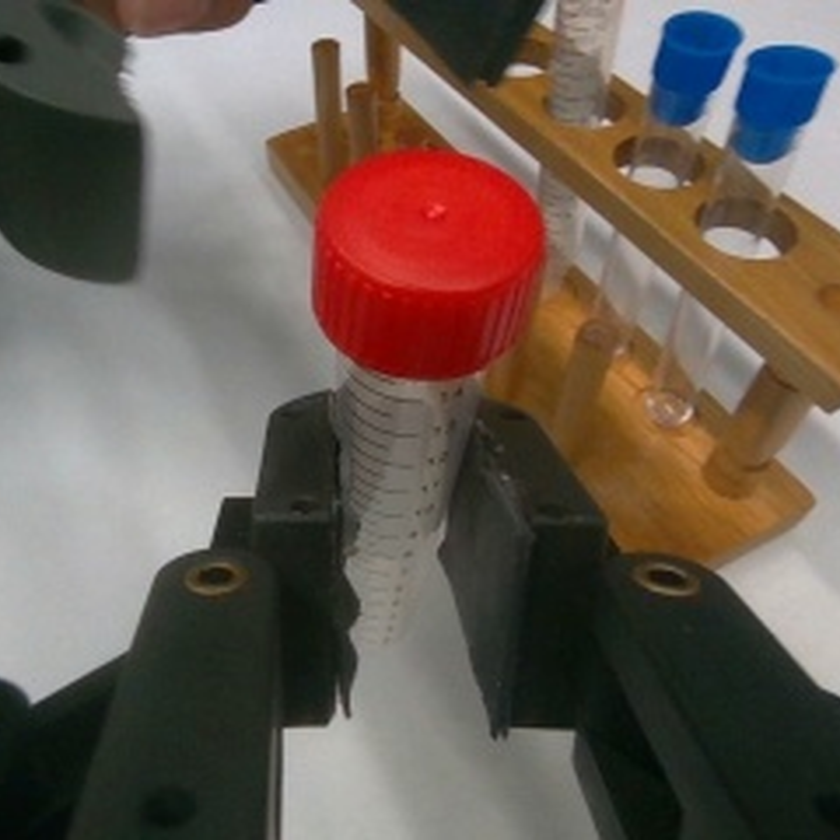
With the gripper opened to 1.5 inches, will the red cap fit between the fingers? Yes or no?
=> yes
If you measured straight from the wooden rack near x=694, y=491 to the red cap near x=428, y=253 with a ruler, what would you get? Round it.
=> 8 inches
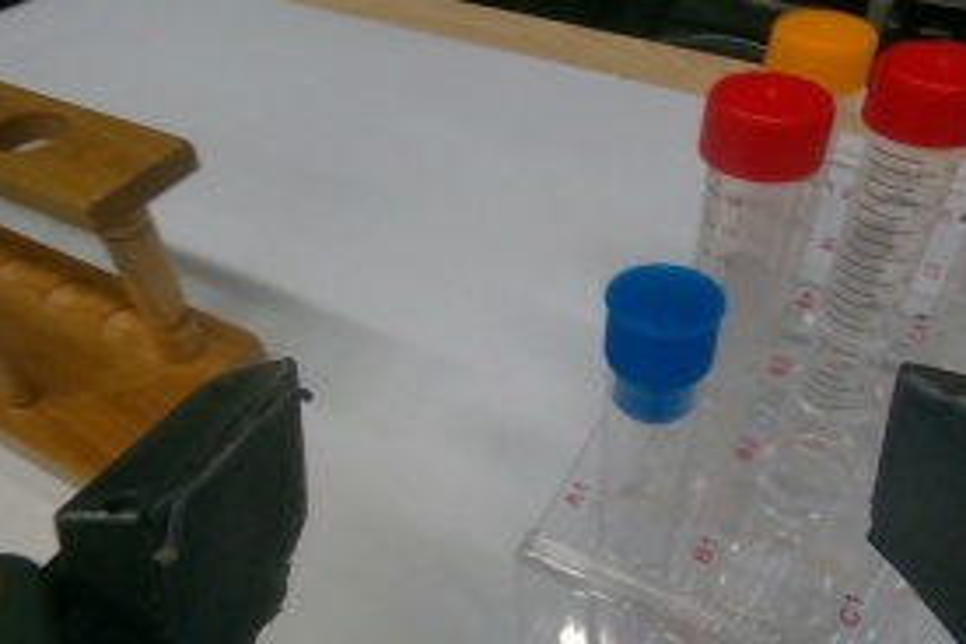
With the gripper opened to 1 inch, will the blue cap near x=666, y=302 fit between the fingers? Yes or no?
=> yes
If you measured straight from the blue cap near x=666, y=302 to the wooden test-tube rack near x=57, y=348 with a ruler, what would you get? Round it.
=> 9 inches
